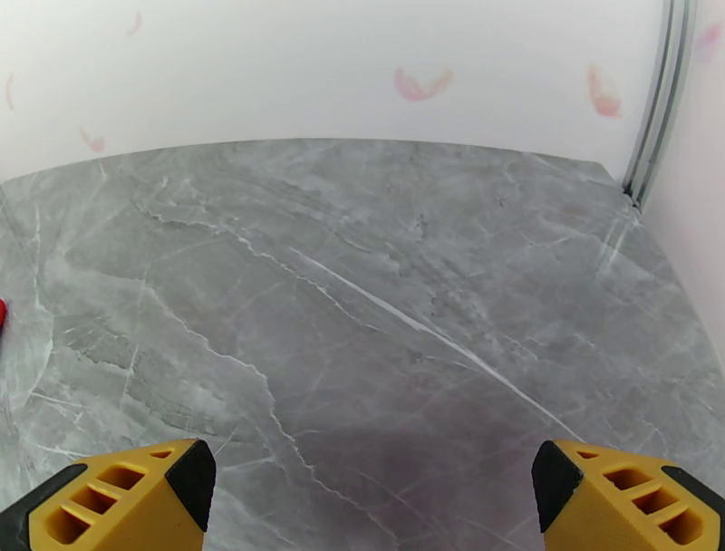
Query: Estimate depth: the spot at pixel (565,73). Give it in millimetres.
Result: ~350 millimetres.
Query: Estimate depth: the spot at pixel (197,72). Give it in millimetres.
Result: ~376 millimetres.
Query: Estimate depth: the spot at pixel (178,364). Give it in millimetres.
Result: ~213 millimetres.
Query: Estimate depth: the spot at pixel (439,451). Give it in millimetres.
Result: ~180 millimetres.
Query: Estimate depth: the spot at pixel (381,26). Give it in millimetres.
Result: ~341 millimetres.
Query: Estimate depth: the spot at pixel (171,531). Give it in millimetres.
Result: ~63 millimetres.
